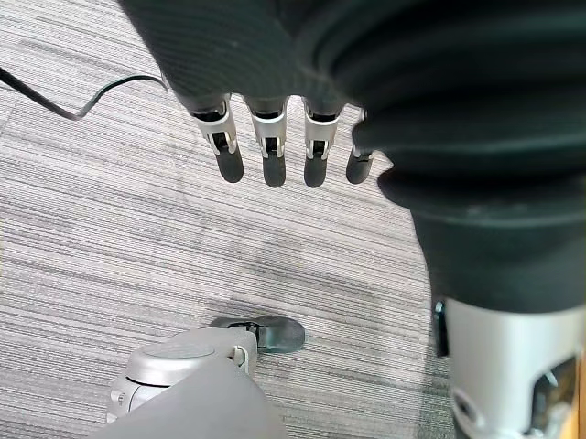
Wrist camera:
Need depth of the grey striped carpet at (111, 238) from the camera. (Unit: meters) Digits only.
0.511
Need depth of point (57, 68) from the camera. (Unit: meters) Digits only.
0.545
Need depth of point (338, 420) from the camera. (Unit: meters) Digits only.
0.524
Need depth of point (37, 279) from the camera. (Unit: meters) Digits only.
0.476
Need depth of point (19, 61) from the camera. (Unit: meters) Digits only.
0.533
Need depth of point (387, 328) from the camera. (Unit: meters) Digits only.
0.578
